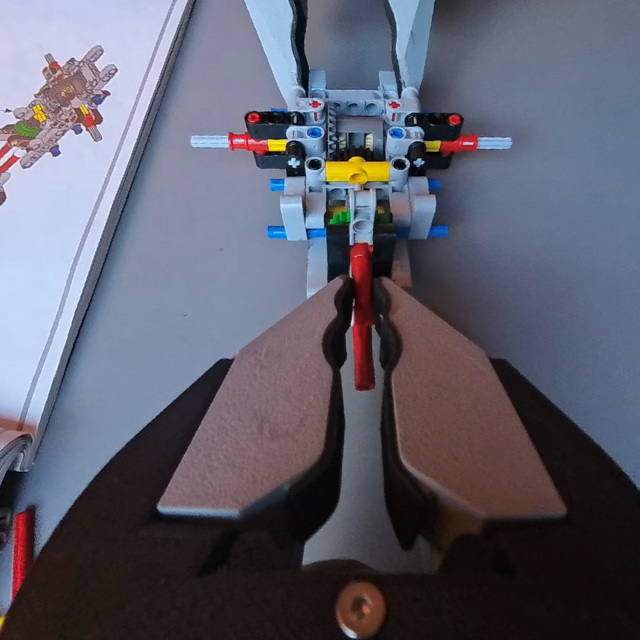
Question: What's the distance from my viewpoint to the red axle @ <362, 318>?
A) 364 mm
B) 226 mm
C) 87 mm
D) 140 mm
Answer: D

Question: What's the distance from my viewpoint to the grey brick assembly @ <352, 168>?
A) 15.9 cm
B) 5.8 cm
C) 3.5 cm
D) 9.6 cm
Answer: A

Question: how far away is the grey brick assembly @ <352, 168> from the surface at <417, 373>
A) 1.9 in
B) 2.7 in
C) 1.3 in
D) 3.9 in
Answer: D

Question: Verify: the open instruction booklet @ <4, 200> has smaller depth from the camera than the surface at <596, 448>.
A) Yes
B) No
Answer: B

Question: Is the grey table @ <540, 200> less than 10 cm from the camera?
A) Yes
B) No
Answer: B

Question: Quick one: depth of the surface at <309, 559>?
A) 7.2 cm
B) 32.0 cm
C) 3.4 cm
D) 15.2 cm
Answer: D

